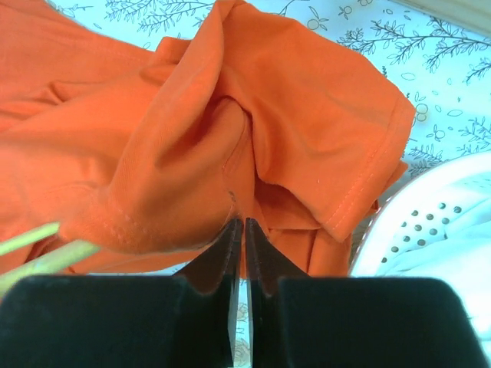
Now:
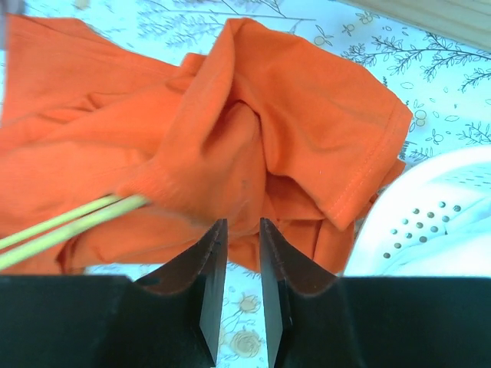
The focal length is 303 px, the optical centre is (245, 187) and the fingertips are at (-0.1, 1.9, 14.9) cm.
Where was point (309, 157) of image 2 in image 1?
[304, 162]
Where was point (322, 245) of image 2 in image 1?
[318, 255]
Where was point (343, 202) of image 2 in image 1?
[342, 212]
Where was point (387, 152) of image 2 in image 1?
[390, 154]
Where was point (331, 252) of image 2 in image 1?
[327, 262]
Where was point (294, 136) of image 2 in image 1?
[287, 138]
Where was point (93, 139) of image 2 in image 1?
[55, 140]
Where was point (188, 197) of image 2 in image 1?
[154, 228]
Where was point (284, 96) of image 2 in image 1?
[276, 91]
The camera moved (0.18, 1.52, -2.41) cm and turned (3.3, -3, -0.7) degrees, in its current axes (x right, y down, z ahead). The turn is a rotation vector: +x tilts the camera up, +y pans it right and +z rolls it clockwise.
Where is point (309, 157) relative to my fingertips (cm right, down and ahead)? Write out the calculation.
Same point in image 1: (304, 162)
Lens distortion: small
Corrected for the turn = (304, 162) rotated by (-3.3, 3, 0.7) degrees = (321, 180)
Disparity in y = 180 - 157 = 23 px
Pixels from centre = 180 - 187 = -7 px
Depth = (focal length * move down - pixels from centre * move ahead) / disparity = (303 * 1.52 - (-7) * (-2.41)) / 23 = (460.56 - 16.87) / 23 = 443.69 / 23 = 19.3 cm
Right of the camera = (x - centre x) * depth / focal length = (309 - 245) * 19.3 / 303 = 4.1 cm
Down from the camera = (y - centre y) * depth / focal length = (157 - 187) * 19.3 / 303 = -1.9 cm
Offset = (right, down, depth) - fingertips = (4.1, -1.9, 19.3) - (-0.1, 1.9, 14.9) = (4.2, -3.8, 4.4) cm
Between the fingers? no
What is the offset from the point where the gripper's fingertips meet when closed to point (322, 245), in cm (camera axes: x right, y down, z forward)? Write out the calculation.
Same point in image 1: (318, 255)
Lens distortion: small
Corrected for the turn = (318, 255) rotated by (-3.3, 3, 0.7) degrees = (335, 276)
Disparity in y = 276 - 245 = 31 px
Pixels from centre = 276 - 187 = 89 px
Depth = (focal length * move down - pixels from centre * move ahead) / disparity = (303 * 1.52 - 89 * (-2.41)) / 31 = (460.56 - (-214.49)) / 31 = 675.05 / 31 = 21.8 cm
Right of the camera = (x - centre x) * depth / focal length = (322 - 245) * 21.8 / 303 = 5.5 cm
Down from the camera = (y - centre y) * depth / focal length = (245 - 187) * 21.8 / 303 = 4.2 cm
Offset = (right, down, depth) - fingertips = (5.5, 4.2, 21.8) - (-0.1, 1.9, 14.9) = (5.6, 2.3, 6.9) cm
Between the fingers? no
